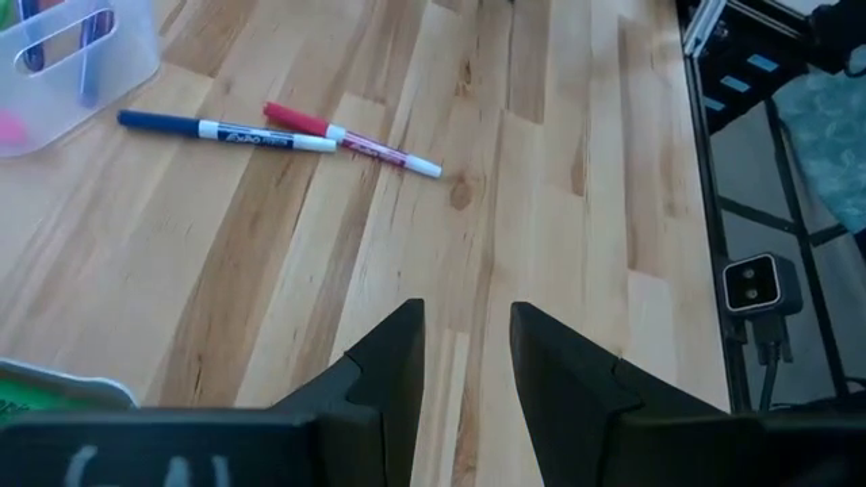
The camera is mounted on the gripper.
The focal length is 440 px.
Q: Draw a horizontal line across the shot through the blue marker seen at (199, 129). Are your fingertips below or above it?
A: Below
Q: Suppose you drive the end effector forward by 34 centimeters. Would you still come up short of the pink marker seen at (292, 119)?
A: No
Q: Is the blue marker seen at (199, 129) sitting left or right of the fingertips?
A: Left
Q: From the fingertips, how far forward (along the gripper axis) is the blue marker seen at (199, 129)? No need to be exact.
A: About 8 inches
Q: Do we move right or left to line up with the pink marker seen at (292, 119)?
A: Left
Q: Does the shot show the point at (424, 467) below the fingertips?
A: Yes
